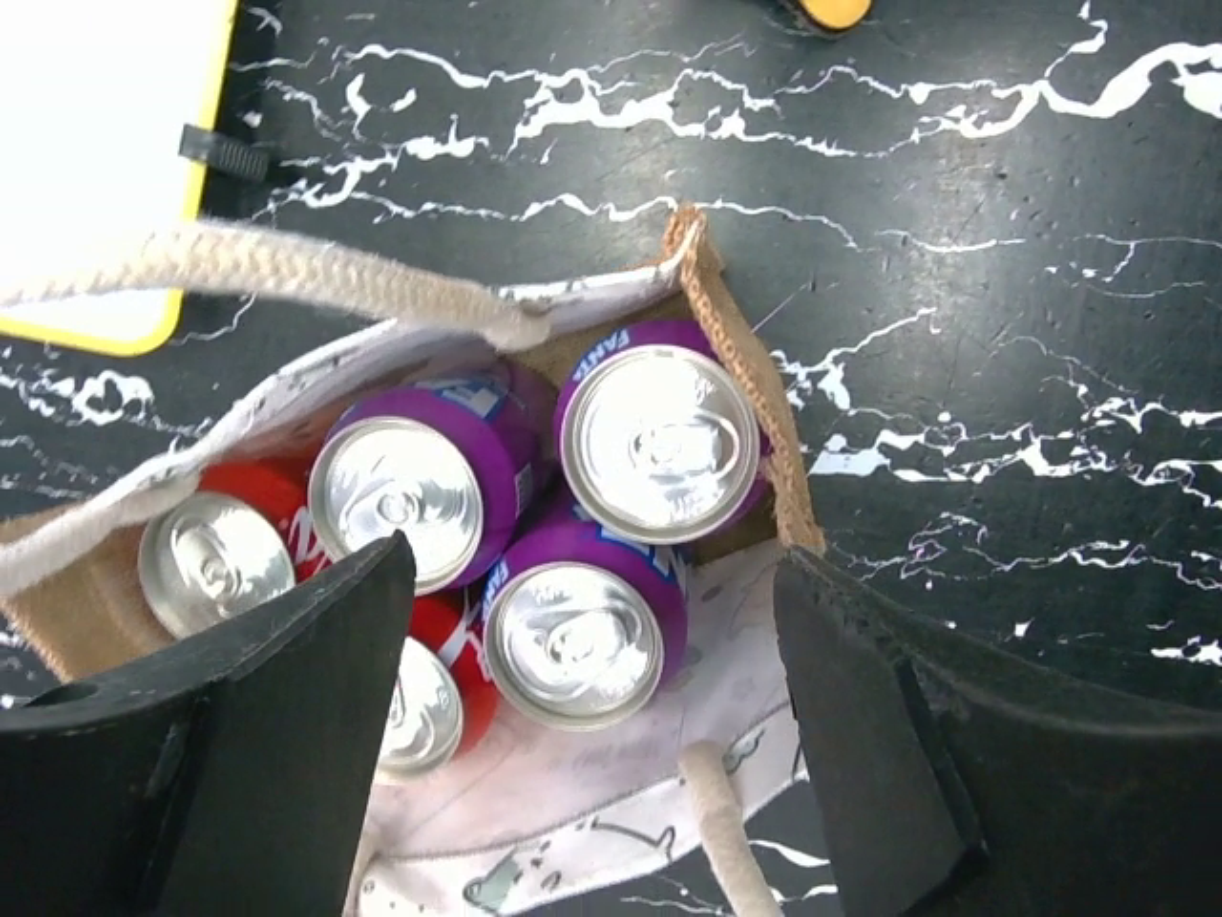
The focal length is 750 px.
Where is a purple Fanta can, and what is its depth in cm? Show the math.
Position in the image: (659, 440)
Endpoints: (605, 336), (704, 534)
Apparent size = sqrt((704 - 605)**2 + (534 - 336)**2) = 221 px
True size ~ 6.1 cm
Distance = focal length * true size / apparent size = 750 * 6.1 / 221 = 20.7 cm
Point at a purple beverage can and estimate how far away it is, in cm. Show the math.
Position in the image: (440, 459)
Endpoints: (416, 382), (461, 585)
Apparent size = sqrt((461 - 416)**2 + (585 - 382)**2) = 208 px
True size ~ 6.2 cm
Distance = focal length * true size / apparent size = 750 * 6.2 / 208 = 22.4 cm
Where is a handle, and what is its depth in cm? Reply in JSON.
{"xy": [205, 256], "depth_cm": 10.6}
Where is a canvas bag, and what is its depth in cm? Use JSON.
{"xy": [545, 816], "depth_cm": 22.7}
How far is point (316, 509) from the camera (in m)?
0.221
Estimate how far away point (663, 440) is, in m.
0.203
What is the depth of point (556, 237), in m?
0.307
